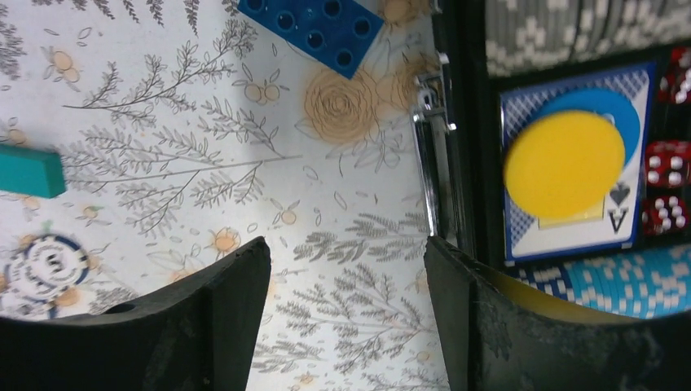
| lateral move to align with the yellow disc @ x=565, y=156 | right: 95 millimeters |
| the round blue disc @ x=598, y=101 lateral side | right |
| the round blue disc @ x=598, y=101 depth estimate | 147 millimeters |
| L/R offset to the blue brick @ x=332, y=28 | left: 7 millimeters |
